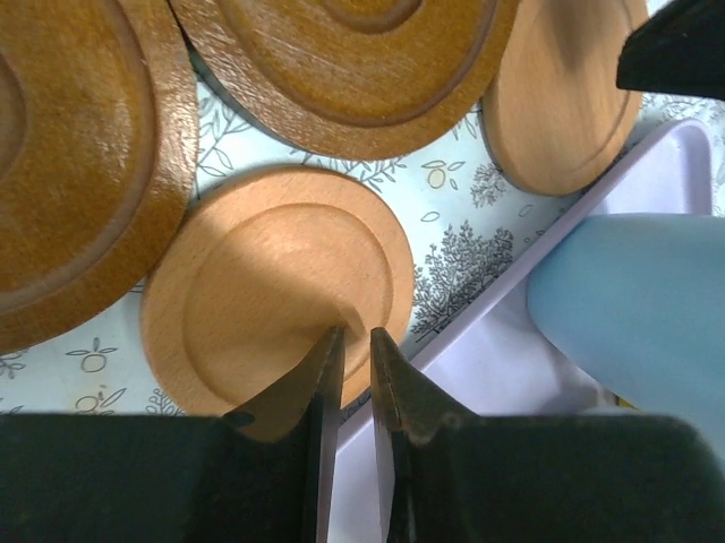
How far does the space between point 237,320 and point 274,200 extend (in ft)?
0.123

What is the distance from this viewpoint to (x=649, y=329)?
14.5cm

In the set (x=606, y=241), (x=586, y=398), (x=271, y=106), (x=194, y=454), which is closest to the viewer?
(x=194, y=454)

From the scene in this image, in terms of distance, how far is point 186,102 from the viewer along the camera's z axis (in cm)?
10.2

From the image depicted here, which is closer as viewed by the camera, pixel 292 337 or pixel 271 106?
pixel 271 106

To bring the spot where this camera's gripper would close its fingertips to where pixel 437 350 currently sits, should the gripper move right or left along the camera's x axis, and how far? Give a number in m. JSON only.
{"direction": "right", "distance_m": 0.032}

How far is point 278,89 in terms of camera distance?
111mm

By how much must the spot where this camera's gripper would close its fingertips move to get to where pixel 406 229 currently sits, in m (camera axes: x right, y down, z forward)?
(0.018, -0.036, 0.010)

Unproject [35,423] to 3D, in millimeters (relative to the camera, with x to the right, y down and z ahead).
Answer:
(-25, 11, 33)

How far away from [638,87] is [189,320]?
16.5 cm

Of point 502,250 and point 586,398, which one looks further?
point 586,398

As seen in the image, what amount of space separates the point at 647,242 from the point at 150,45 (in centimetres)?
16.4

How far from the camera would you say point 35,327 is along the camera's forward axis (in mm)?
101

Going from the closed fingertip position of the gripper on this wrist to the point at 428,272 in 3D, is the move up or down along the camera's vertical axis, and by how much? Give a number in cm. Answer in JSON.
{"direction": "up", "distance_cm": 2.1}

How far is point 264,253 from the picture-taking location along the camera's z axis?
128 millimetres

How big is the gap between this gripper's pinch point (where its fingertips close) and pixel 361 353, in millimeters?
13

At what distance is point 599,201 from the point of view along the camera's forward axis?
19.0 centimetres

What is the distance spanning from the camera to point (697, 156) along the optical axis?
225 millimetres

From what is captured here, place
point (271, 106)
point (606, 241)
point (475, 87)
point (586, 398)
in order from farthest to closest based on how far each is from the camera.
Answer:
point (586, 398)
point (606, 241)
point (475, 87)
point (271, 106)

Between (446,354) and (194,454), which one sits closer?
(194,454)

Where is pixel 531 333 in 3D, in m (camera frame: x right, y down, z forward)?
(0.080, 0.027, 0.212)

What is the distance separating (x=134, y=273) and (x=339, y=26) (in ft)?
0.272

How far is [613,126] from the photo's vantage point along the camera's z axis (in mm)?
190

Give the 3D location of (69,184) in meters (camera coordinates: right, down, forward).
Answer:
(-0.066, -0.021, 0.098)

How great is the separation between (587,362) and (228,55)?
0.550ft

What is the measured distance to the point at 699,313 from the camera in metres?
0.132

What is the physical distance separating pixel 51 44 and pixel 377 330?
0.341ft
